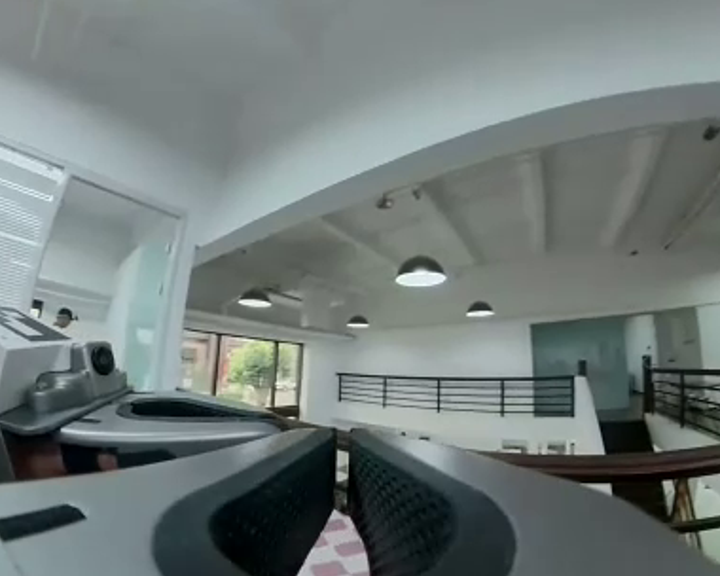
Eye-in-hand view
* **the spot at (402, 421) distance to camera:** 22.7 ft.
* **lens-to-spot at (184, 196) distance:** 6.8 ft.
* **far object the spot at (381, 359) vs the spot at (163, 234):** The spot at (381, 359).
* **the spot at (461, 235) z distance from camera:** 16.6 ft.
